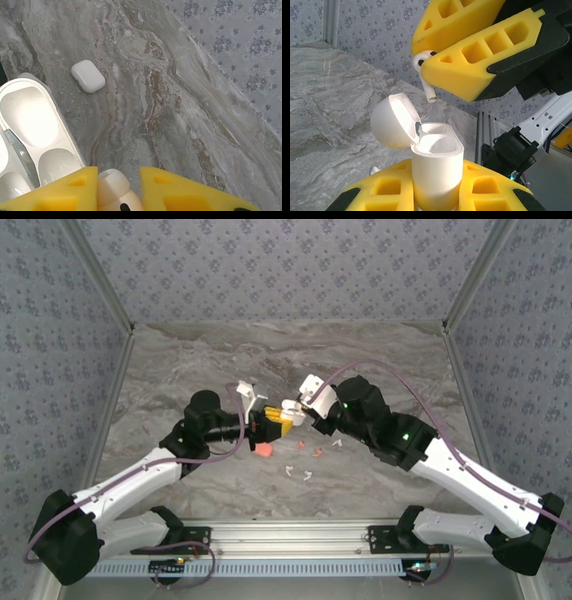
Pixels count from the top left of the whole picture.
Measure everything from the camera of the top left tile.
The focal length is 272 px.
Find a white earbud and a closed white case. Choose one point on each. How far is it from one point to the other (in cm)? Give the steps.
White earbud: pixel (120, 210), depth: about 8.3 cm
Closed white case: pixel (89, 76), depth: about 45.9 cm
Difference in the image plane: about 6.6 cm
Depth difference = 45.9 - 8.3 = 37.6 cm
Distance = sqrt(difference in the image plane^2 + depth difference^2) = sqrt(6.6^2 + 37.6^2) = 38.2 cm
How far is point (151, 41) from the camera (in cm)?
59.9
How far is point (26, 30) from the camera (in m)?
0.48
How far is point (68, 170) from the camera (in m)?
0.11
